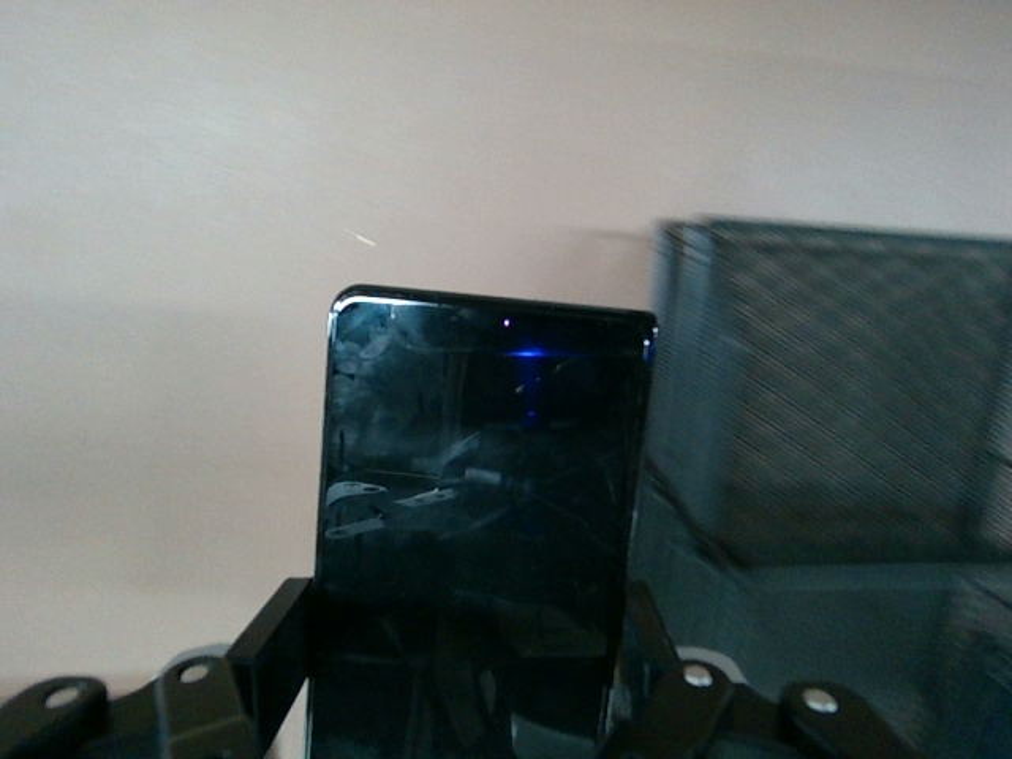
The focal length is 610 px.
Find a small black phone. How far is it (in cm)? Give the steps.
Location: (483, 418)
Opposite edges: (317, 520), (628, 539)
Size in pixels = √((628 - 317)² + (539 - 520)²) = 312 px
Physical size ≈ 7.2 cm
Distance = focal length × physical size / size in pixels = 610 × 7.2 / 312 = 14.1 cm
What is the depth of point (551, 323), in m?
0.14
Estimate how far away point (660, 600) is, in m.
0.30
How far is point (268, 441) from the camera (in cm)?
36.7
